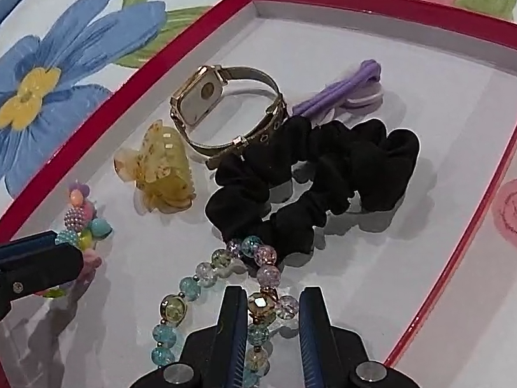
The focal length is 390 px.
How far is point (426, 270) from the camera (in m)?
0.132
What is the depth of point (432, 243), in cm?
13.7
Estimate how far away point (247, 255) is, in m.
0.153
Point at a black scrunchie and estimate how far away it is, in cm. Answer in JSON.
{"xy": [364, 160], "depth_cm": 13.8}
